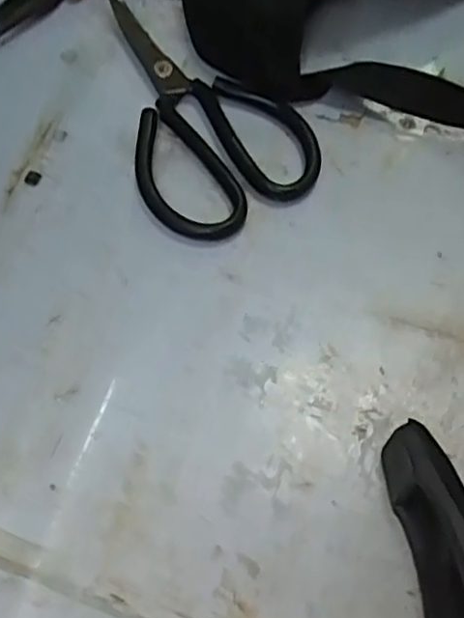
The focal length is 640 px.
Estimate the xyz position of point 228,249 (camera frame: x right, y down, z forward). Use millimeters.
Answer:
(-2, -33, 359)

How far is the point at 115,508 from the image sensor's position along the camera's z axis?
0.305m

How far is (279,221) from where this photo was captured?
372mm

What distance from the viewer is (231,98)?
40.0cm

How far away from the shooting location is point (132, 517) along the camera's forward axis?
0.304 m

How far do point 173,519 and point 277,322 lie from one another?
0.117m

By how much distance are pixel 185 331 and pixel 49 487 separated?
0.345ft

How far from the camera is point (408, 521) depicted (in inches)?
11.34

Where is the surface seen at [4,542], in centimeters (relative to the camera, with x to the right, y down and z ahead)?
(-10.9, 11.2, 29.9)

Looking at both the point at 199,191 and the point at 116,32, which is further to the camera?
the point at 116,32

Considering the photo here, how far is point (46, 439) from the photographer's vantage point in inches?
12.52

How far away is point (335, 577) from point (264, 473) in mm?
58

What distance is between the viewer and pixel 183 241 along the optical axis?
1.190ft

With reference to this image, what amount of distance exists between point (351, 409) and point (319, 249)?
9.3cm

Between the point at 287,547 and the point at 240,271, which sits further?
the point at 240,271

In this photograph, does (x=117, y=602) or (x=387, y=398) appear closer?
(x=117, y=602)

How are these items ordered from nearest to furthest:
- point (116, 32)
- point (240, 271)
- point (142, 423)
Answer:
point (142, 423), point (240, 271), point (116, 32)

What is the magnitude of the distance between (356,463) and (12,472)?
17.1 centimetres

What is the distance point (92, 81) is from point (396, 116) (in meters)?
0.190

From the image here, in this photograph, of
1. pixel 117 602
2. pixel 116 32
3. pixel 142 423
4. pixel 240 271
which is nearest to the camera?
pixel 117 602

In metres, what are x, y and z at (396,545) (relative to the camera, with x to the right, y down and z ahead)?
(0.078, 0.111, 0.298)

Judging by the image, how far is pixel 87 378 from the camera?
0.330m

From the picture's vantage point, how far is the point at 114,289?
352 millimetres
